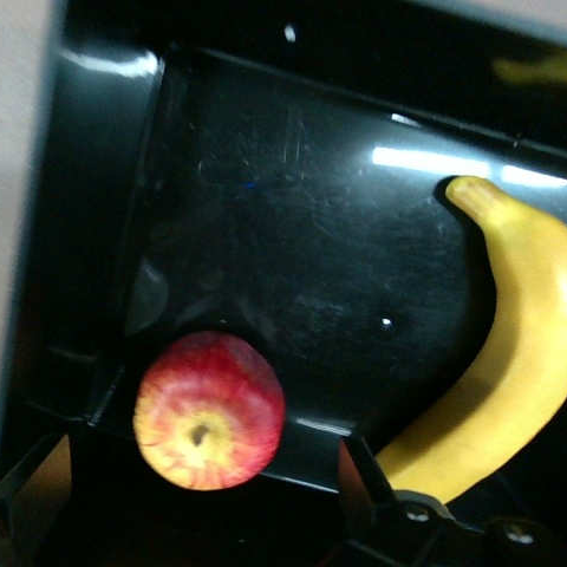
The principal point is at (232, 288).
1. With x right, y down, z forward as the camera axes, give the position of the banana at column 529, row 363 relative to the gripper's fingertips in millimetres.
(149, -27, 47)
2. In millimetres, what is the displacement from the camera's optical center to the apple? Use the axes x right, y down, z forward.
(-10, 51, 198)
